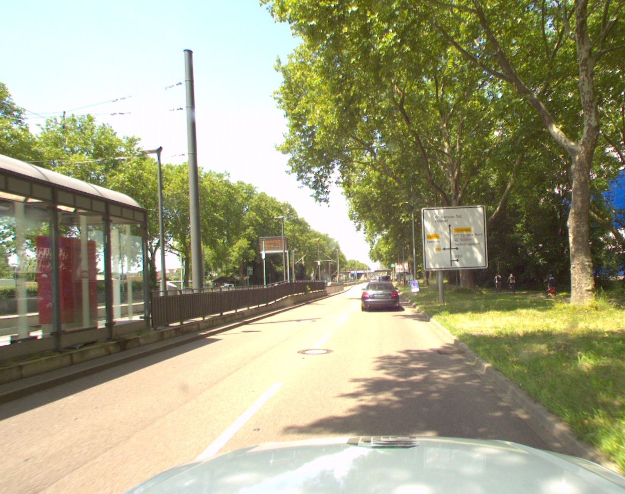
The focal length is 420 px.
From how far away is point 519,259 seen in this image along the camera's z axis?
135 ft

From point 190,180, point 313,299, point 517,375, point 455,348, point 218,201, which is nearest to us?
point 517,375

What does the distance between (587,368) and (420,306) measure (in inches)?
585

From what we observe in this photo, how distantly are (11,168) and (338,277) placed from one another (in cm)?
6752

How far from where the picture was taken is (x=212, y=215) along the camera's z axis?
196ft

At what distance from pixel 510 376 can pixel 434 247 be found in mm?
16381

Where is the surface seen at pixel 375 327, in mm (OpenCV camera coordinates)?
(2094, 2558, 13339)

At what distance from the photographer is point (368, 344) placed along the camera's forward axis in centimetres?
981

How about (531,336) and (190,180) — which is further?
(190,180)

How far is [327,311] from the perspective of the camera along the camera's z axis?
2080cm

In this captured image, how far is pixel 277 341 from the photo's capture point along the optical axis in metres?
11.1

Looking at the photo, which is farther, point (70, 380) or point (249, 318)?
point (249, 318)

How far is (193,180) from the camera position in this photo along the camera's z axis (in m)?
14.5

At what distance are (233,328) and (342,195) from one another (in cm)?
3435

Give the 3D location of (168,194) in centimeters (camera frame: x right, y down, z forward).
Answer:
(-1614, -584, 5285)

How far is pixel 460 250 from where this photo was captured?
825 inches

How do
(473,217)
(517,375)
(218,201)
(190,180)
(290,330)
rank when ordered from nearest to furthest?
(517,375) → (290,330) → (190,180) → (473,217) → (218,201)

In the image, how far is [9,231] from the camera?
41.2 meters

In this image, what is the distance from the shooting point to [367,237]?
241 ft

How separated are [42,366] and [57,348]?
669mm

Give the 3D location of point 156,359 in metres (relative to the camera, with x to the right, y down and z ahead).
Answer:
(-3.02, 2.22, 8.87)

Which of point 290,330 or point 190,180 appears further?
point 190,180

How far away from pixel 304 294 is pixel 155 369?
2142cm
